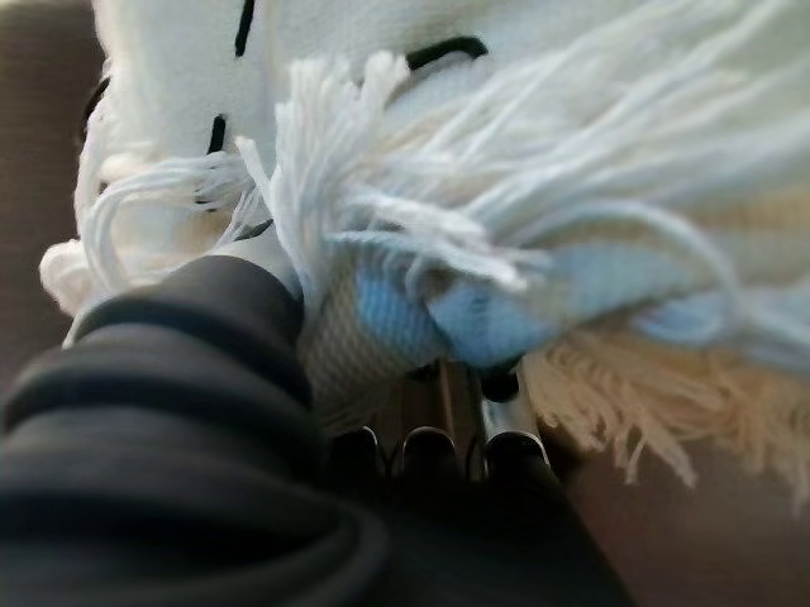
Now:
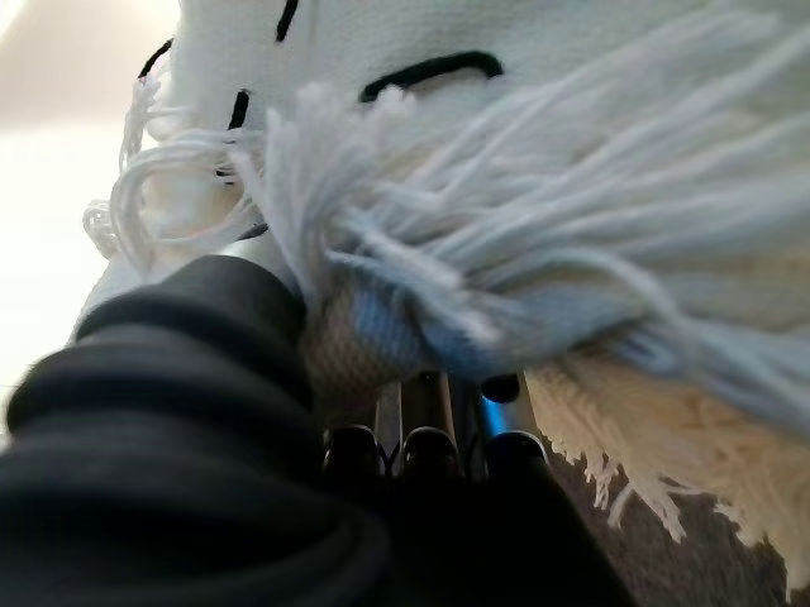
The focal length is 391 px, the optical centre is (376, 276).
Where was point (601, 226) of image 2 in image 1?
moved
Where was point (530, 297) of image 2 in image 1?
moved
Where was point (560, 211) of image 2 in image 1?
moved
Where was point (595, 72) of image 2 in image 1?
moved
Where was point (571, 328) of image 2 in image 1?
moved
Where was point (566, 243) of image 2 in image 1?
moved
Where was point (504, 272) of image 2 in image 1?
moved
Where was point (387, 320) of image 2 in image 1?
moved
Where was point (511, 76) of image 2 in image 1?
moved
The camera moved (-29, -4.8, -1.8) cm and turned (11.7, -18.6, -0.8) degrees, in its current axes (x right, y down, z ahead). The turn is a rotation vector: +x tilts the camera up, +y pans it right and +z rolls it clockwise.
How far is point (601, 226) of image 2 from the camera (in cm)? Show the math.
Same point in image 1: it moved, so can't triangulate
Depth by eye ≈ 6.6 cm
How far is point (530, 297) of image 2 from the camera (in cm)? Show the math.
Same point in image 1: it moved, so can't triangulate
Depth by eye ≈ 7.0 cm
